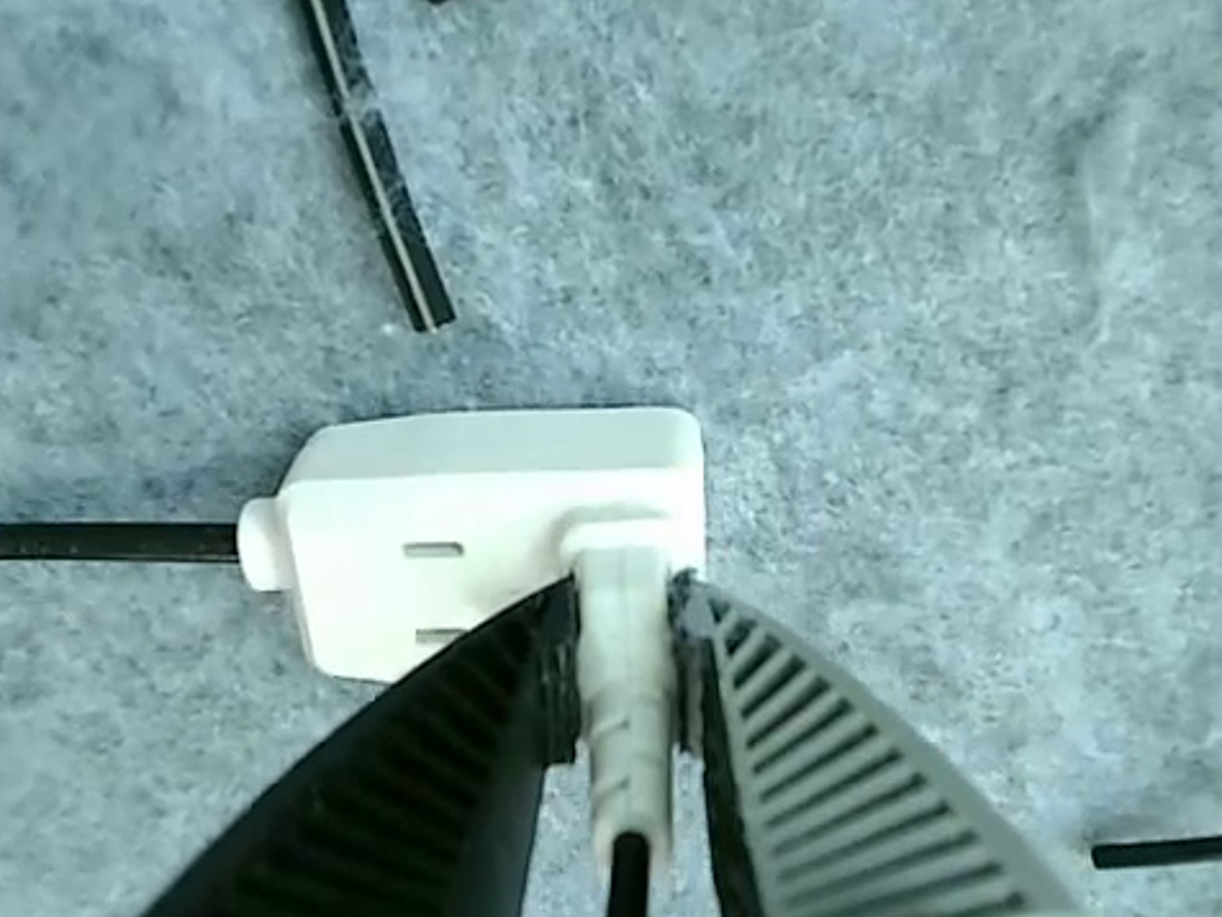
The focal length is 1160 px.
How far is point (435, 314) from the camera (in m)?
0.133
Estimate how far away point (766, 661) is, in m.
0.113
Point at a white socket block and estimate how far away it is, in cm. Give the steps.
Pixel: (414, 525)
Endpoints: (243, 567), (705, 515)
Apparent size = sqrt((705 - 243)**2 + (567 - 515)**2) = 465 px
Actual size ~ 5.7 cm
Depth = focal length * actual size / apparent size = 1160 * 5.7 / 465 = 14.2 cm
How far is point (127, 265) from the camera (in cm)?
13.7
